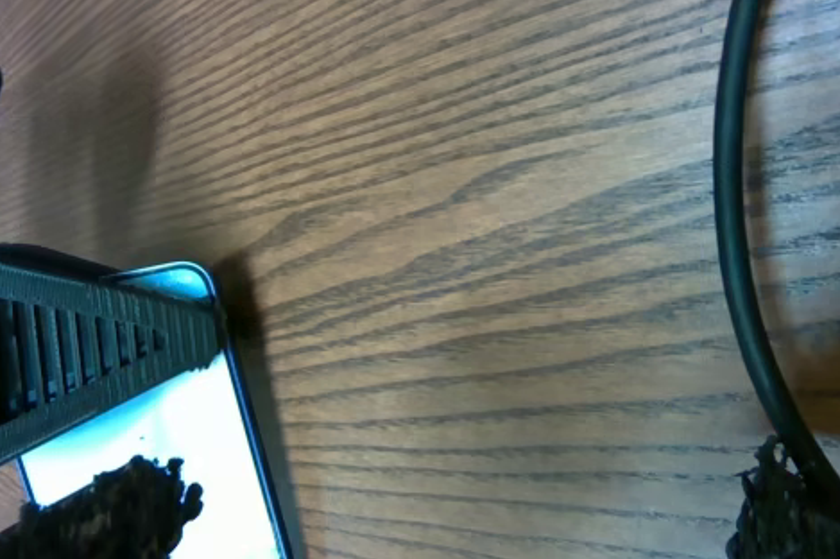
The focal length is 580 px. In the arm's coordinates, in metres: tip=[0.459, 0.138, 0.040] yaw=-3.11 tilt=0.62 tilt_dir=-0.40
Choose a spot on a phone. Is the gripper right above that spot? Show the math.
Phone: at (187, 420)
Spot straight below the gripper: (580, 399)
Gap right in the picture ~ -0.152 m
Gap up in the picture ~ -0.040 m
Picture right, in the arm's axes = (cos(yaw), sin(yaw)) = (cos(-3.11), sin(-3.11)) = (-1.000, -0.032)
Picture up, in the arm's axes = (-sin(yaw), cos(yaw)) = (0.032, -1.000)
Move = gap right * picture right + gap up * picture up = -0.152 * (-1.000, -0.032) + (-0.040) * (0.032, -1.000) = (0.151, 0.045) m
New position = tip + move = (0.459, 0.138) + (0.151, 0.045) = (0.610, 0.183) m
Length of the move = sqrt(0.151**2 + 0.045**2) = 0.158 m
Lined up (within 0.02 m)? 0.158 >= 0.02, so no
